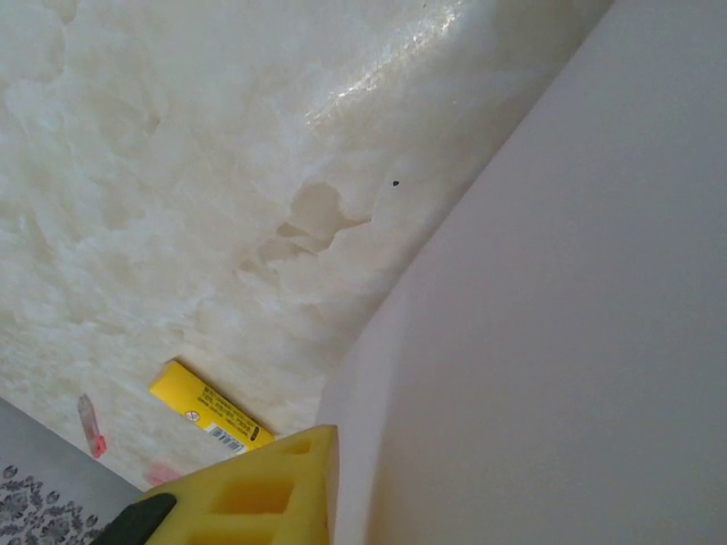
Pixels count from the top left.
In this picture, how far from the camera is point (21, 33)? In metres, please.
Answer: 0.174 metres
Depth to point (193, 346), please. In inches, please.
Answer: 11.4 inches
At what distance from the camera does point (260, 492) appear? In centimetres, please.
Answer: 7.1 centimetres
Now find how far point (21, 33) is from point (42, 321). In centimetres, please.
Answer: 23.4 centimetres
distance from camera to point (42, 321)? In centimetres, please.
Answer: 33.5 centimetres
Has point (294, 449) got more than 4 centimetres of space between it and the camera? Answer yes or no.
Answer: yes
